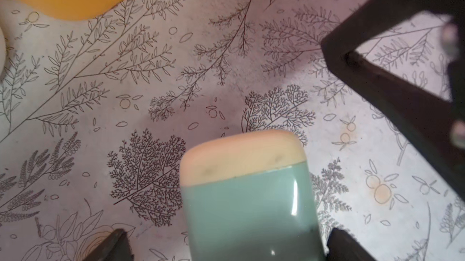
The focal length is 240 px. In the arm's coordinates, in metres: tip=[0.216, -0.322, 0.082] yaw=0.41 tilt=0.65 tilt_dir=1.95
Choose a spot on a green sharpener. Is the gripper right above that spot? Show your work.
Green sharpener: pixel (250, 224)
Where the gripper would land: (231, 236)
Offset right in the image: about 0.007 m
Offset up in the image: about 0.008 m
Image right, in the arm's axes = (cos(yaw), sin(yaw)) = (cos(0.41), sin(0.41)) = (0.917, 0.399)
Image up, in the arm's axes = (-sin(yaw), cos(yaw)) = (-0.399, 0.917)
Move = offset right * image right + offset up * image up = 0.007 * (0.917, 0.399) + 0.008 * (-0.399, 0.917) = (0.003, 0.010) m
New position = tip + move = (0.216, -0.322) + (0.003, 0.010) = (0.219, -0.312) m
Distance to move = sqrt(0.003^2 + 0.010^2) = 0.010 m
Lined up (within 0.02 m)? 0.010 < 0.02, so yes
